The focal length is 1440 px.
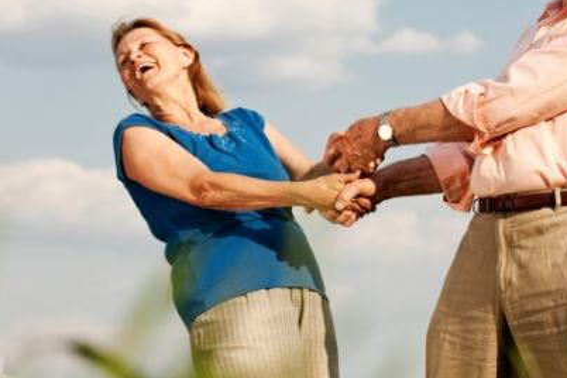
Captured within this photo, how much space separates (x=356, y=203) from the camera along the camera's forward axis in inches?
191

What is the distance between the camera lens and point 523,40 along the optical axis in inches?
177

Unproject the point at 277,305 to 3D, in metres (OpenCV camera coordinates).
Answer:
(-0.02, 0.34, 4.18)

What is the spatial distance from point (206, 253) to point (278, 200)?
27 centimetres

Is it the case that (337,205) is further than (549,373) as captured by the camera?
Yes

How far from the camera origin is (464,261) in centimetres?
422

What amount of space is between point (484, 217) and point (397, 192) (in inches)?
31.4

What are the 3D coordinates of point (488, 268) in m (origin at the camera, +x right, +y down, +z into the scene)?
(0.59, 0.23, 4.11)

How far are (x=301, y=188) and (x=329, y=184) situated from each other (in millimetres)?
266

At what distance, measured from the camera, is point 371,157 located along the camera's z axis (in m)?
4.75

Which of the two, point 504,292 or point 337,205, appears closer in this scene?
point 504,292

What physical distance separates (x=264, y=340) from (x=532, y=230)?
83 cm

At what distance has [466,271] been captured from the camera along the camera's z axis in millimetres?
4201

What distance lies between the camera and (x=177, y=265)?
14.5ft

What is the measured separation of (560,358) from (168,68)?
1586 millimetres

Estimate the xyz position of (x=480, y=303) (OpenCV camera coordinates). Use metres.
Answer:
(0.57, 0.33, 4.14)

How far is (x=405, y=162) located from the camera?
4.88 meters

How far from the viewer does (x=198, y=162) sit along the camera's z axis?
14.2 feet

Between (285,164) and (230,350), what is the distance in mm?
1034

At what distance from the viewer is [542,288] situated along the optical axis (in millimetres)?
3951
